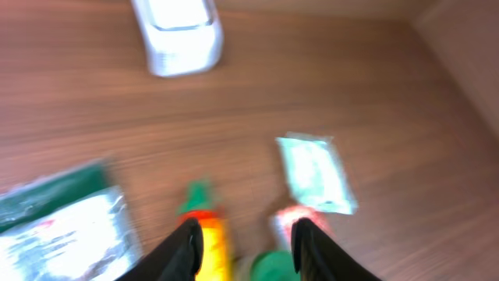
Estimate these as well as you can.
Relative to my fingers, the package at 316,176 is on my right.
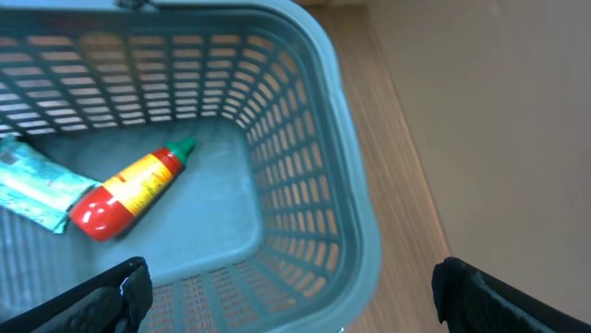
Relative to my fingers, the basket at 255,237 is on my left.
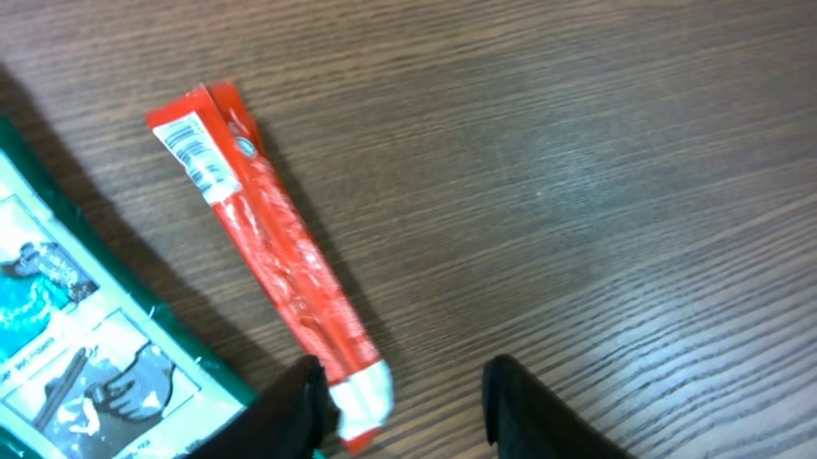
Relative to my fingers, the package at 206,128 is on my left.
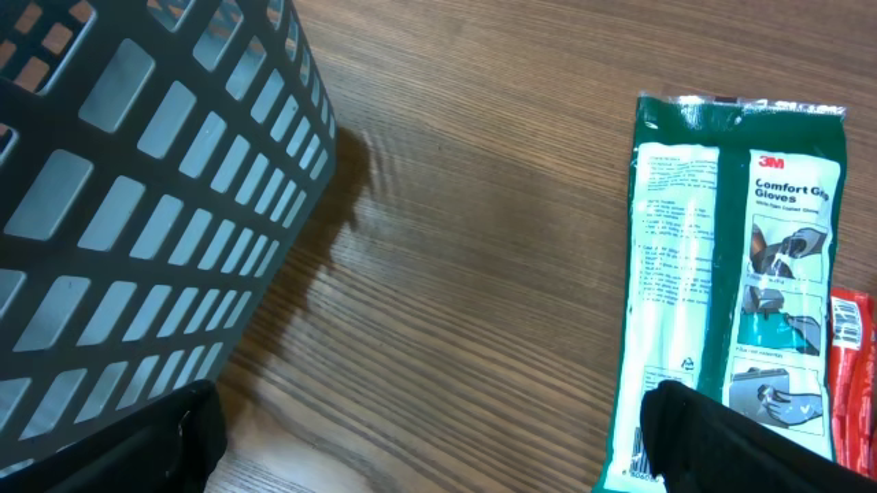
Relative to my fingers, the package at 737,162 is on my right.
